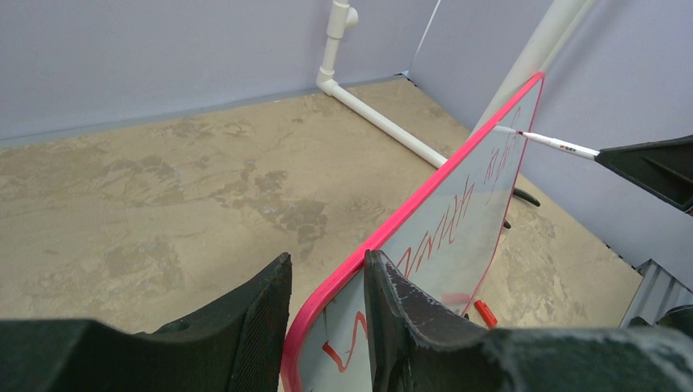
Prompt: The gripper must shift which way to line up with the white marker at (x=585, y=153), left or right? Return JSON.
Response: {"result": "right"}

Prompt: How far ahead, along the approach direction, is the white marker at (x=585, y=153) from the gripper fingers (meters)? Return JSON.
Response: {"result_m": 0.185}

